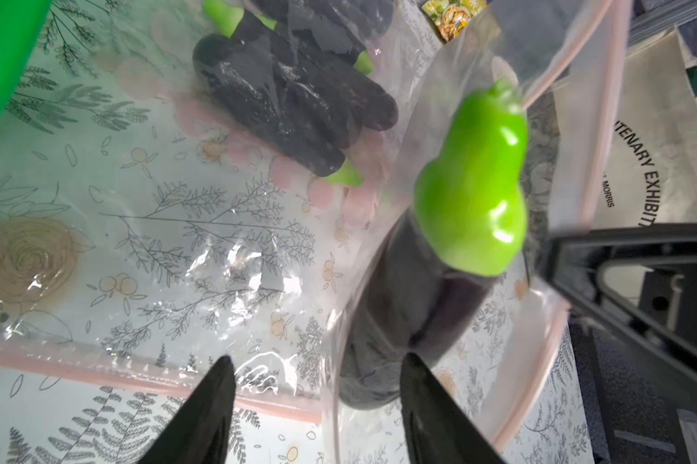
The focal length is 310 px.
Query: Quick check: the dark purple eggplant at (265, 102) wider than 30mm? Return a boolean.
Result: True
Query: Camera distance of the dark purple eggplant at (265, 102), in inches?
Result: Approximately 8.7in
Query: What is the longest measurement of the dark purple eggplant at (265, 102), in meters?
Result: Approximately 0.154m
